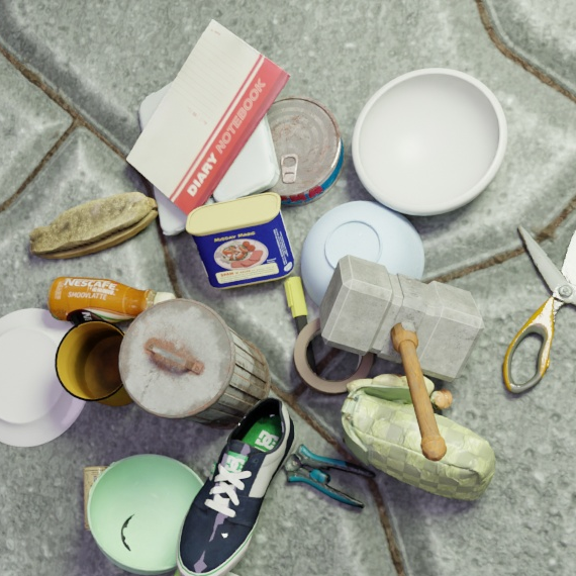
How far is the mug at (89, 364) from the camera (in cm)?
117.4
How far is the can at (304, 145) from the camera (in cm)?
116.6
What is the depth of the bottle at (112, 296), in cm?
120.2
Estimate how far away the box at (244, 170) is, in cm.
118.1
